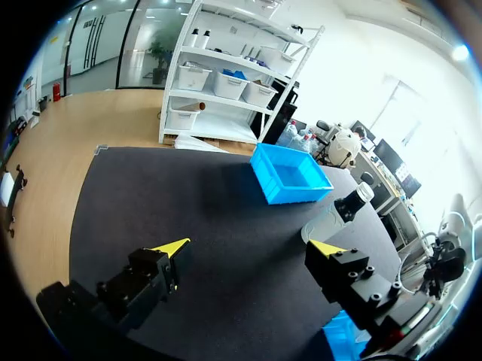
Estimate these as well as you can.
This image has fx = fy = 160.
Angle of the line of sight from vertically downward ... 48 degrees
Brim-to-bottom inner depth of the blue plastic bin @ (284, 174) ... 2.7 inches
